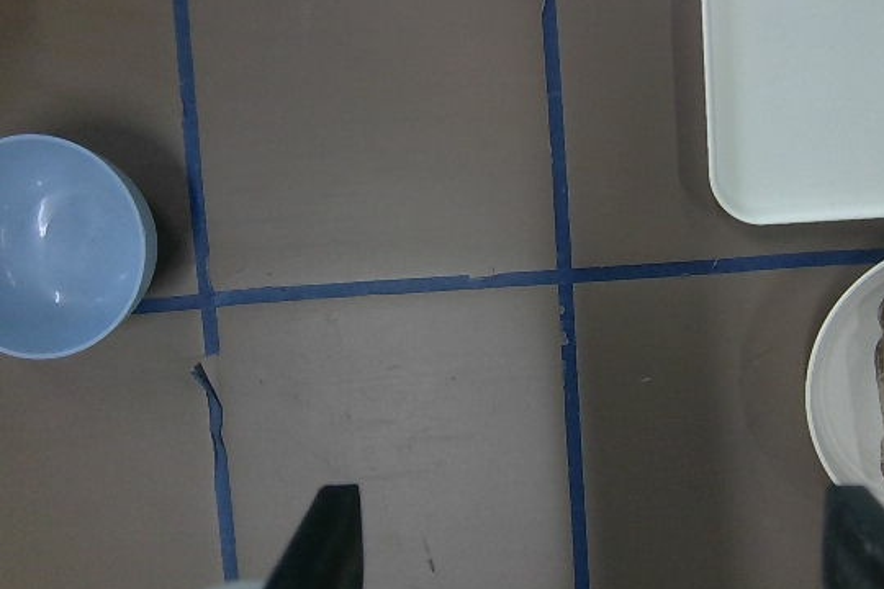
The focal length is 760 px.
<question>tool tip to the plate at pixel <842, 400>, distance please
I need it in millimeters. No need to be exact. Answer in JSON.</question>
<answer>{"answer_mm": 401}</answer>
